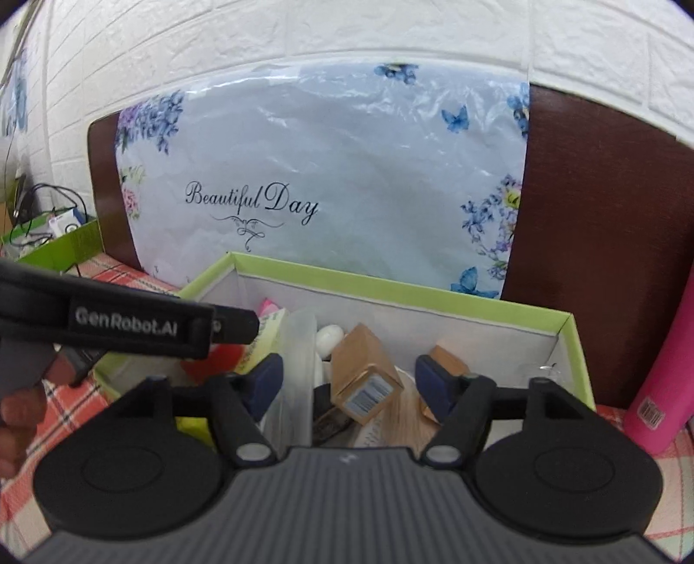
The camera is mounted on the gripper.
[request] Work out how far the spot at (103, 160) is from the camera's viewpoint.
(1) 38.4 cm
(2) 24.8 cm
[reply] 1
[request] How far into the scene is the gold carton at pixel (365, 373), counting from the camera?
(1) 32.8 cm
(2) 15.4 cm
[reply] 2
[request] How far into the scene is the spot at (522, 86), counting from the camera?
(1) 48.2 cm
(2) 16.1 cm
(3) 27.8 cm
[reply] 2
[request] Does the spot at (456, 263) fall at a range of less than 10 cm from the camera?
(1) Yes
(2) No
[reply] 2
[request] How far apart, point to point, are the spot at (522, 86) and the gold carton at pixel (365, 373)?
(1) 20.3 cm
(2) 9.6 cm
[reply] 1
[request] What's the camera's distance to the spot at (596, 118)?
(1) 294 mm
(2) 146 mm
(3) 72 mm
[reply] 2
